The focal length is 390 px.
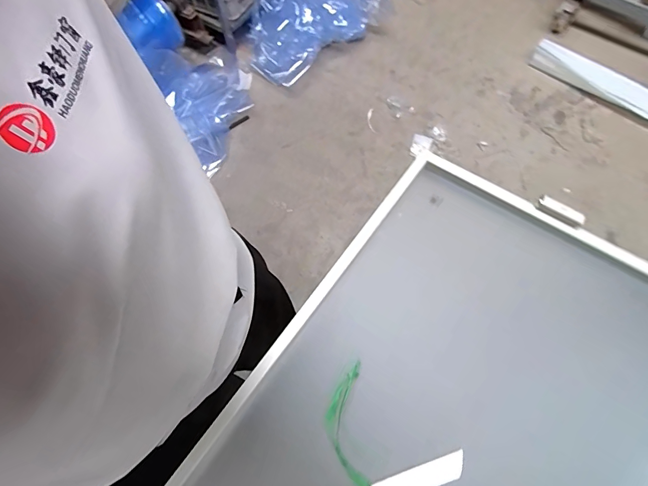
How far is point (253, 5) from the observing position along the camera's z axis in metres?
1.755

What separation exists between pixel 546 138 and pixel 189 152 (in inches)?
66.95

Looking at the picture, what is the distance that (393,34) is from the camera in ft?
5.952

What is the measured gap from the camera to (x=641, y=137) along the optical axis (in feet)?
5.242

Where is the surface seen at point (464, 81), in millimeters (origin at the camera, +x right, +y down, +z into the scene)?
(636, -734, 1751)

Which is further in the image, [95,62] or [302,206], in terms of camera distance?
[302,206]

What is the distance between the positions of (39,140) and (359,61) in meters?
1.905

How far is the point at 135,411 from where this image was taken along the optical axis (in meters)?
0.327

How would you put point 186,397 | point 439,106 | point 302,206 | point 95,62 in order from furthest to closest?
point 439,106 → point 302,206 → point 186,397 → point 95,62

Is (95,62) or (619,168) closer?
(95,62)

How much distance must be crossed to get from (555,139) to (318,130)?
1.000 metres

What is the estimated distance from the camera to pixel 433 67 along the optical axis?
169.8 centimetres

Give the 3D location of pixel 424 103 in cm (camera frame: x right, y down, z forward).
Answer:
(44.8, -62.3, 171.4)

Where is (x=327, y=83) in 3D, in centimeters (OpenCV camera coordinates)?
(1.7, -73.2, 176.3)

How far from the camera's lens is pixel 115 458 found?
0.322 meters

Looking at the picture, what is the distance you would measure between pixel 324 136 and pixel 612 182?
1186mm

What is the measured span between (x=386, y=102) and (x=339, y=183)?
436 millimetres

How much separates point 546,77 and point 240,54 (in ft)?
4.666

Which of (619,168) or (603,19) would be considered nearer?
(619,168)

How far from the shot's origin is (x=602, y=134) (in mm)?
1610

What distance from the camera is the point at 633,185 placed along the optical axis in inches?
59.37

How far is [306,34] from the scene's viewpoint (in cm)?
166.8

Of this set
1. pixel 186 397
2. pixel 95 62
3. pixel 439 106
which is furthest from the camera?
pixel 439 106
